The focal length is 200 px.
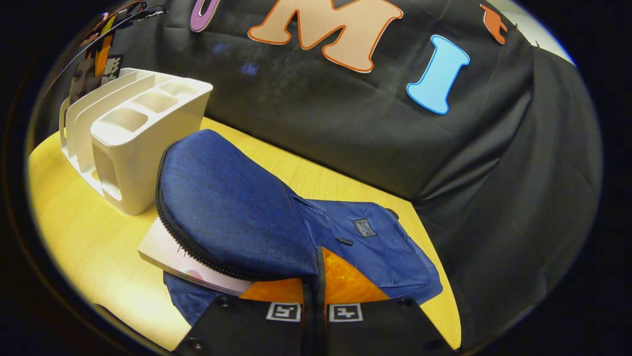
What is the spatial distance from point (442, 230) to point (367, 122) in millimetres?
732

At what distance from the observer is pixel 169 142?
22.3 centimetres

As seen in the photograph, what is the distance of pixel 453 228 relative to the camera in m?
0.74

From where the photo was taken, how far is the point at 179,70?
1.511 ft

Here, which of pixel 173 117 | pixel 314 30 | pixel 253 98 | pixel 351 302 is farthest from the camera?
pixel 253 98

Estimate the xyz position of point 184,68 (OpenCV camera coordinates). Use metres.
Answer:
(-0.481, -0.440, 0.463)

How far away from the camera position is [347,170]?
0.64 m

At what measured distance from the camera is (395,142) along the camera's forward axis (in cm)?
56.2

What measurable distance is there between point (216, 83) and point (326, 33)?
387mm

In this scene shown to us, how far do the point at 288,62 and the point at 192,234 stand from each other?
1.786 ft

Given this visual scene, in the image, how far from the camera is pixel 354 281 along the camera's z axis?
95mm

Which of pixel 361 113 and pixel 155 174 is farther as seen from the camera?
pixel 361 113

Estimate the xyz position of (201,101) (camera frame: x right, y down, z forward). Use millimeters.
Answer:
(-195, -143, 259)

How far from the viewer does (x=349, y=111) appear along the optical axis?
0.52 metres

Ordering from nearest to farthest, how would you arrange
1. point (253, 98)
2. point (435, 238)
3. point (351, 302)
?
point (351, 302), point (253, 98), point (435, 238)

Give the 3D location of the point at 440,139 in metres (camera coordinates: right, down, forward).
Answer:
(0.417, -0.140, 0.535)

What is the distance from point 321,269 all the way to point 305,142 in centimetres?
52.0

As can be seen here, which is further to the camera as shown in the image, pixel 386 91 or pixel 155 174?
pixel 386 91

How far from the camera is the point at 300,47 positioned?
41.7 centimetres

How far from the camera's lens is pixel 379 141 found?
0.56 metres

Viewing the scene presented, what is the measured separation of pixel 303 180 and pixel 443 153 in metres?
0.49

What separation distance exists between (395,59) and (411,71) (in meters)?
0.06
